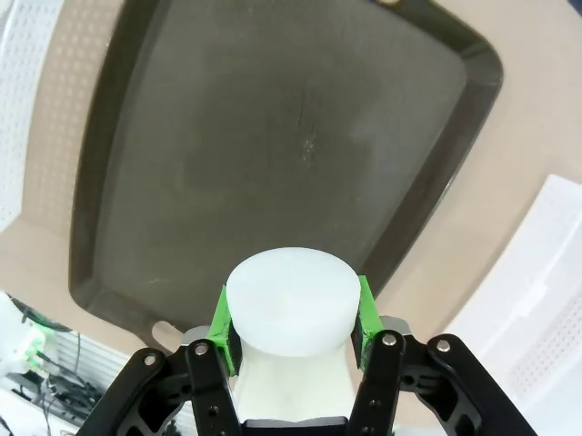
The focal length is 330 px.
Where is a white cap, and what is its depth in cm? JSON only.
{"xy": [292, 297], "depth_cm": 11.8}
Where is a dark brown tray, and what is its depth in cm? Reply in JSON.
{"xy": [255, 126], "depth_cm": 24.8}
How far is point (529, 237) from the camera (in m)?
0.297
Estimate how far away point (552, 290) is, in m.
0.336
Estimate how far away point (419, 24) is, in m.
0.207
